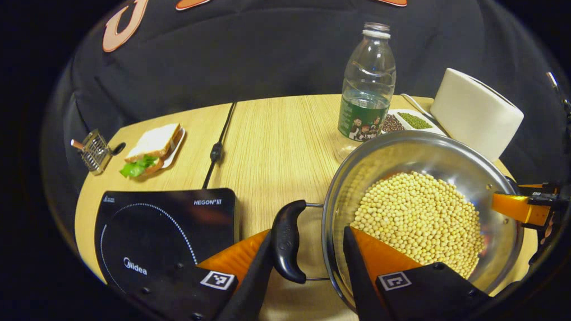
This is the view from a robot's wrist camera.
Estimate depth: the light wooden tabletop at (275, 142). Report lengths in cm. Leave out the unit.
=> 31.8
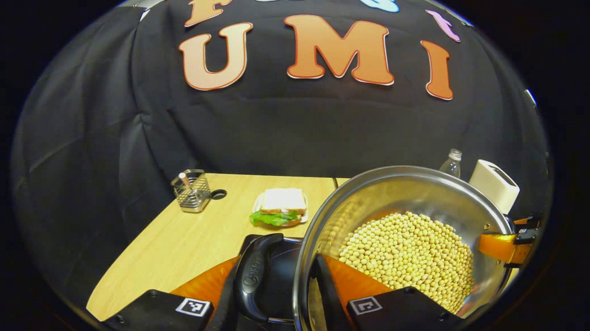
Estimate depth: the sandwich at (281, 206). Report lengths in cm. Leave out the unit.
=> 41.6
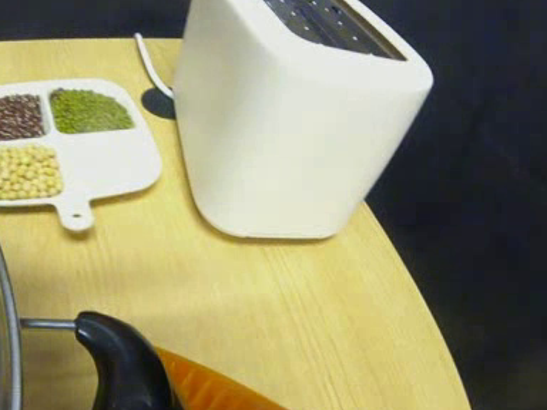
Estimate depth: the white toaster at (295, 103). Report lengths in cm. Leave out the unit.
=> 23.4
